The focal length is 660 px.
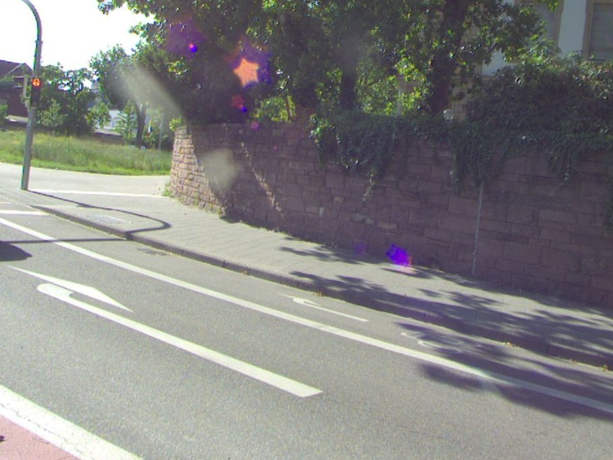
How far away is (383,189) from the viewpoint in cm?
1272

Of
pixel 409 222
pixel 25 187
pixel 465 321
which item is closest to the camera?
pixel 465 321

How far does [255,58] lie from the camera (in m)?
16.0

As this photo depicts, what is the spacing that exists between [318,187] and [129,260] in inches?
207

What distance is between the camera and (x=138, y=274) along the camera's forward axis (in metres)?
8.84

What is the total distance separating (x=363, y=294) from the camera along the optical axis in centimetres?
916

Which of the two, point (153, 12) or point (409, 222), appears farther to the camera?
point (153, 12)

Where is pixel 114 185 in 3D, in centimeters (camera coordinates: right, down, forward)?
(-713, -158, 2438)

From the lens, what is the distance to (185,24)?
16.6m

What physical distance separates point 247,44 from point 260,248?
8.85 metres

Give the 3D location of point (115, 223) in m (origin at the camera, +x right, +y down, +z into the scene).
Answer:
(-3.93, -0.13, 13.55)

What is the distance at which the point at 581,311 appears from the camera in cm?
959

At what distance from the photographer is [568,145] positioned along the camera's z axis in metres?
10.2

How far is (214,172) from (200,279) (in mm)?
9398

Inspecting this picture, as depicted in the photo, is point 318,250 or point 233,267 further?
point 318,250

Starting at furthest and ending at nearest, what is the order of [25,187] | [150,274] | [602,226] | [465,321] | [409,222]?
[25,187] > [409,222] > [602,226] > [150,274] > [465,321]

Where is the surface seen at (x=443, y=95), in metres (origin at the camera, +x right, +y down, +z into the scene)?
(3.97, -3.74, 19.03)

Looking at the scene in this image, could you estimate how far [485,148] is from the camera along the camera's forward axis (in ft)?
36.5

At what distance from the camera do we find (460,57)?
1677 cm

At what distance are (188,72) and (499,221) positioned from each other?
10002mm

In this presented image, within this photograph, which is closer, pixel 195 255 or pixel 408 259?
pixel 195 255

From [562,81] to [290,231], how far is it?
6.54m

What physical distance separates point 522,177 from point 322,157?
171 inches
